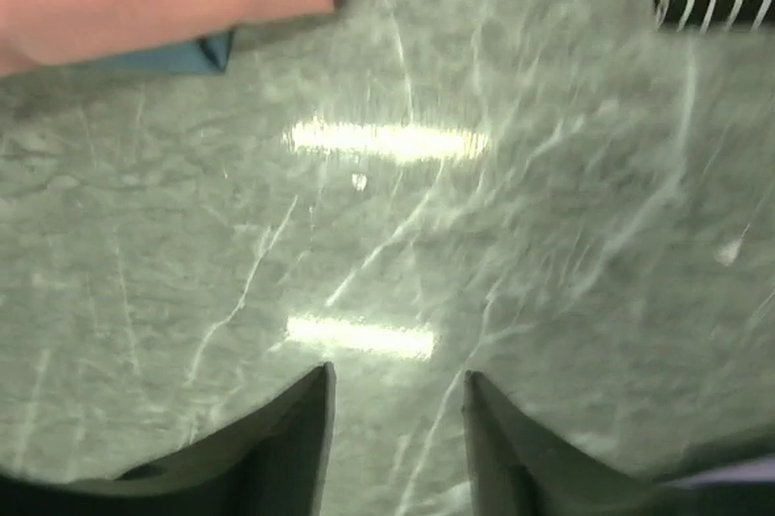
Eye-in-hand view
From the end effector fingertips to the salmon-pink t-shirt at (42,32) it is 19.5 cm.
